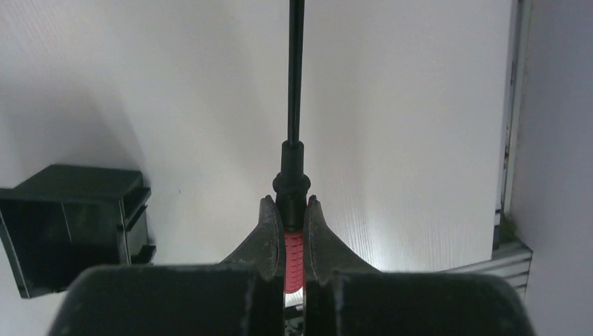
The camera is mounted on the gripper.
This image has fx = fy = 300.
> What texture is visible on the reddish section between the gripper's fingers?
Small raised bumps or ridges
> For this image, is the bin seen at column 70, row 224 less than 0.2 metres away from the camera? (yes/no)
no
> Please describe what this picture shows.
A dark gripper is positioned around a long tool-like object with a thin black shaft and a reddish section, above a pale surface with a black open box on the left.
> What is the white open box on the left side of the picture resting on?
The box is black, and it rests on a pale surface.
